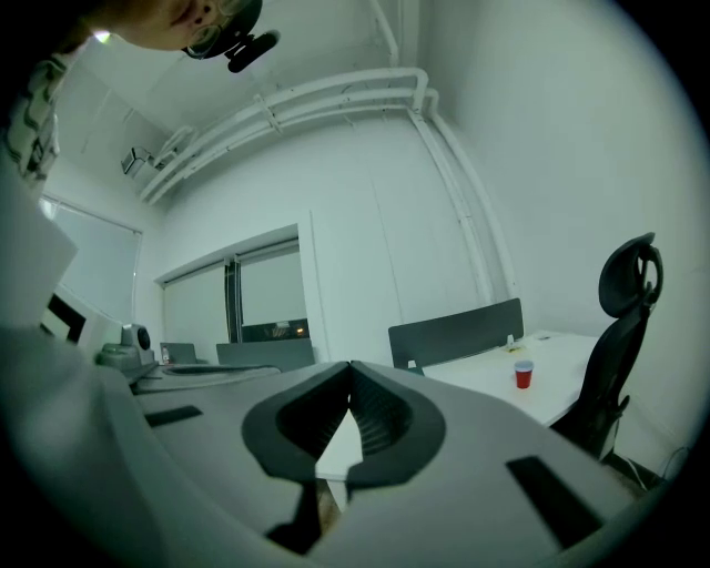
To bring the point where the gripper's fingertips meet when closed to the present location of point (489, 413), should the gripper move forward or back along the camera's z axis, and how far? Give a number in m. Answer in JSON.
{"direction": "back", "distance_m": 0.062}

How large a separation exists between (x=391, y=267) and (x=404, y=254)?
12.0 cm

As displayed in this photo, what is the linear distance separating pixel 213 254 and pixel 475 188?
2.204 metres

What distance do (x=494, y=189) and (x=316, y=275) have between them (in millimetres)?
1385

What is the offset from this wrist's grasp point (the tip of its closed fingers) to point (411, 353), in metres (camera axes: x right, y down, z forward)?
(0.305, 0.324, 0.713)

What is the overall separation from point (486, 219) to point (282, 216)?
57.76 inches

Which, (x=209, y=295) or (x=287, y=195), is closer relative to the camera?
(x=287, y=195)

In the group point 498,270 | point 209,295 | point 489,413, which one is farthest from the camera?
point 209,295

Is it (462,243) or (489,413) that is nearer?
(489,413)

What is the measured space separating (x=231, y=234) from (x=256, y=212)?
11.74 inches

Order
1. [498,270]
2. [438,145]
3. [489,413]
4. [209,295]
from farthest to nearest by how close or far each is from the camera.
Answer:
[209,295] > [438,145] > [498,270] > [489,413]

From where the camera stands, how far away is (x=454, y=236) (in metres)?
0.979

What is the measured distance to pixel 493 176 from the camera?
86.8cm

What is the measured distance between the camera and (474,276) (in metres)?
0.927

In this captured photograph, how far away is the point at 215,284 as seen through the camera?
133.0cm

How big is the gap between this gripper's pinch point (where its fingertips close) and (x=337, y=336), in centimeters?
93.0

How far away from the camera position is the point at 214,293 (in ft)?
4.330

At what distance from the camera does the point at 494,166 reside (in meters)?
0.827

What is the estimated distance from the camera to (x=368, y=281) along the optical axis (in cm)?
100.9

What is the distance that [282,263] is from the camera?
4.231ft

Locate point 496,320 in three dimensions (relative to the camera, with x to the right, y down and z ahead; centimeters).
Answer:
(79.7, 21.5, 76.3)

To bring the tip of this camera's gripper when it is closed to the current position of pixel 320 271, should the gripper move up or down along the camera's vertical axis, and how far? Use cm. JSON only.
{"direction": "up", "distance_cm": 12.1}

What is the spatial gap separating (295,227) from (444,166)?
3.867 feet

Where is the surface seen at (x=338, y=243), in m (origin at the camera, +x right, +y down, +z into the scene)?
(-0.101, -0.249, 1.067)

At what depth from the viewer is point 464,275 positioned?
3.085 feet

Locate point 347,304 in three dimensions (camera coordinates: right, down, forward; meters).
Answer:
(-0.041, 0.138, 1.006)

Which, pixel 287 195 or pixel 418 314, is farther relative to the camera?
pixel 287 195
